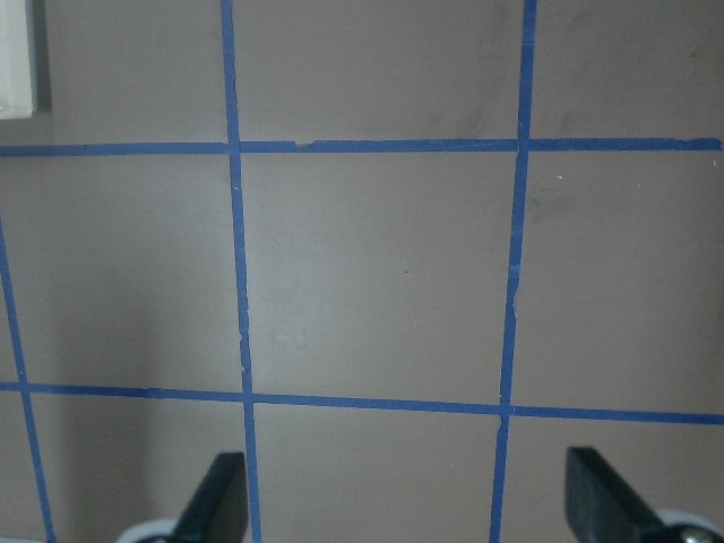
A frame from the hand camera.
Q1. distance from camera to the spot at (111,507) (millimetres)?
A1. 566 millimetres

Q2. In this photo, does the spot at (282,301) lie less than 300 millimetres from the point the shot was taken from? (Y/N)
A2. N

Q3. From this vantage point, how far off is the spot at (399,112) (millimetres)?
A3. 433 millimetres

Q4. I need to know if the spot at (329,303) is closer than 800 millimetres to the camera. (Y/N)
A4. Y

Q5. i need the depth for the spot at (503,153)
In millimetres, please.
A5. 432 millimetres

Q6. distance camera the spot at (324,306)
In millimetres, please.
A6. 482 millimetres

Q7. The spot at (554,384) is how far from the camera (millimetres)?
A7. 474 millimetres

